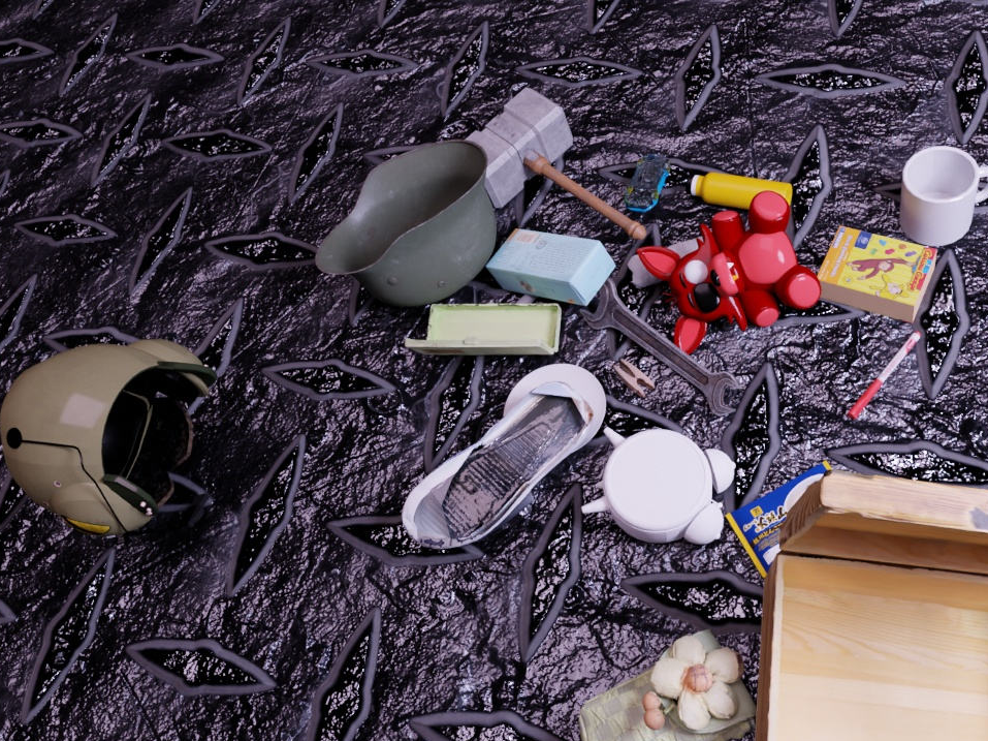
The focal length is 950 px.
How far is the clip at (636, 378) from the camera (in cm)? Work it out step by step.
Endpoints: (613, 363), (646, 395)
True size ≈ 5.9 cm
Size in pixels = √((646 − 613)² + (395 − 363)²) = 46 px
Distance from the camera = focal length × true size ÷ size in pixels = 950 × 5.9 ÷ 46 = 121.8 cm
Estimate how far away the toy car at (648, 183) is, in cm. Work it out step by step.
Endpoints: (658, 154), (635, 212)
True size ≈ 9.0 cm
Size in pixels = √((658 − 635)² + (212 − 154)²) = 62 px
Distance from the camera = focal length × true size ÷ size in pixels = 950 × 9.0 ÷ 62 = 137.9 cm
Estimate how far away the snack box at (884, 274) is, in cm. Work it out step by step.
Endpoints: (823, 259), (926, 287)
True size ≈ 13.5 cm
Size in pixels = √((926 − 823)² + (287 − 259)²) = 107 px
Distance from the camera = focal length × true size ÷ size in pixels = 950 × 13.5 ÷ 107 = 119.9 cm
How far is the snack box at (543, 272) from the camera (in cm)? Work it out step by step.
Endpoints: (494, 253), (608, 277)
True size ≈ 15.6 cm
Size in pixels = √((608 − 494)² + (277 − 253)²) = 116 px
Distance from the camera = focal length × true size ÷ size in pixels = 950 × 15.6 ÷ 116 = 127.8 cm
